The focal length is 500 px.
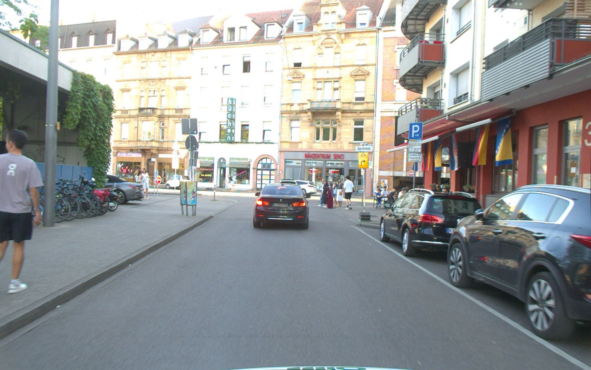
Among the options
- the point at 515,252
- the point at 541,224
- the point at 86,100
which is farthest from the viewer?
the point at 86,100

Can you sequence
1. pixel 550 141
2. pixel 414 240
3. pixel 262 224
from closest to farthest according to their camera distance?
1. pixel 414 240
2. pixel 550 141
3. pixel 262 224

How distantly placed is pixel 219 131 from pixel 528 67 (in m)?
48.3

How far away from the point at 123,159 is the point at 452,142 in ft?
166

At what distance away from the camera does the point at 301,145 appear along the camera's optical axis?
54673 mm

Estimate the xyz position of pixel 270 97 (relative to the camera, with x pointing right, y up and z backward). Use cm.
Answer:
(-344, 910, -5626)

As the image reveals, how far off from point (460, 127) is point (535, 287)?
13.6m

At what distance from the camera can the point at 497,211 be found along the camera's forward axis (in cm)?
728

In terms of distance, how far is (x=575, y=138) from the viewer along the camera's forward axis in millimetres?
13740

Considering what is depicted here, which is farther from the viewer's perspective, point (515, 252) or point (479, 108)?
point (479, 108)

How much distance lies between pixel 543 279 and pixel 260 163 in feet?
169

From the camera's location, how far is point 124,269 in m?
8.54

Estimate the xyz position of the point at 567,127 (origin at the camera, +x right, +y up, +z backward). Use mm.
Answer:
(7413, 1442, -13788)

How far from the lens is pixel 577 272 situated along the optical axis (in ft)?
16.6

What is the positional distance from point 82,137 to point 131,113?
4552 centimetres

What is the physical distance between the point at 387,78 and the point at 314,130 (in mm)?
9346

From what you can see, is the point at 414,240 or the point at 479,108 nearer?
the point at 414,240

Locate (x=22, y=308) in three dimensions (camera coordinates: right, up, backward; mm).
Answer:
(-3044, -1320, -5448)

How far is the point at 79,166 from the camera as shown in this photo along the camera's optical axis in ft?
71.0

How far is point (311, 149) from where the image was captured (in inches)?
2130

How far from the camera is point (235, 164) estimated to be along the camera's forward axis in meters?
57.4

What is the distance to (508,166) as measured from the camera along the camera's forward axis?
57.5 feet

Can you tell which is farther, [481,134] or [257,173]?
[257,173]
